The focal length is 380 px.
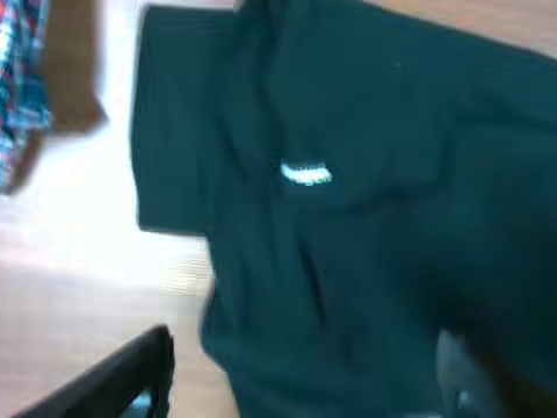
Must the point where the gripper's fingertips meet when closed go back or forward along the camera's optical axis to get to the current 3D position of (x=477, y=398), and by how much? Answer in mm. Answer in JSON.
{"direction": "back", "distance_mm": 23}

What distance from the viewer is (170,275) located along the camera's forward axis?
13.20 inches

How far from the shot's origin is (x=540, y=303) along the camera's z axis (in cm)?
30.7

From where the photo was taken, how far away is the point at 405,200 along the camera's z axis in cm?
31.3

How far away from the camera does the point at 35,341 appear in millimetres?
348

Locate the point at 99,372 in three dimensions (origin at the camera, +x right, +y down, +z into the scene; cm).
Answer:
(-3.3, 3.0, 7.1)

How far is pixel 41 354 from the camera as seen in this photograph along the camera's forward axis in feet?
1.143

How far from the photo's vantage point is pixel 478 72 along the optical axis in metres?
0.301

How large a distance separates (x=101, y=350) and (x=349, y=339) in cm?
21.9

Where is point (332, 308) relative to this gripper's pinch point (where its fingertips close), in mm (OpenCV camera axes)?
(39, 50, 221)

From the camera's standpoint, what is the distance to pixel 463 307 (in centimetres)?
30.8

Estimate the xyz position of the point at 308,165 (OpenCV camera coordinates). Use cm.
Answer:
(2.5, -3.7, 31.6)

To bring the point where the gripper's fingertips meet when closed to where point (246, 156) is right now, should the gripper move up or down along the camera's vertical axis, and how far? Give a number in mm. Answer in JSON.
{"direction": "up", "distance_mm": 78}

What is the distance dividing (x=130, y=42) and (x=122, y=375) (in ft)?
1.041

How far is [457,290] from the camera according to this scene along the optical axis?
308 mm

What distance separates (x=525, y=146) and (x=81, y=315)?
1.346 feet

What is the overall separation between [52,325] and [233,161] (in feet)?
0.711

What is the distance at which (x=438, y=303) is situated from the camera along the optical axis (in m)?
0.309

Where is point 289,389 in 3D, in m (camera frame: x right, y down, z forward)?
(0.010, 0.155, 0.322)

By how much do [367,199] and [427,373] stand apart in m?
0.156

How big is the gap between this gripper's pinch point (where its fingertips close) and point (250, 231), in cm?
23.0

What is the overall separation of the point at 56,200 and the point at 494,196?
1.232 ft
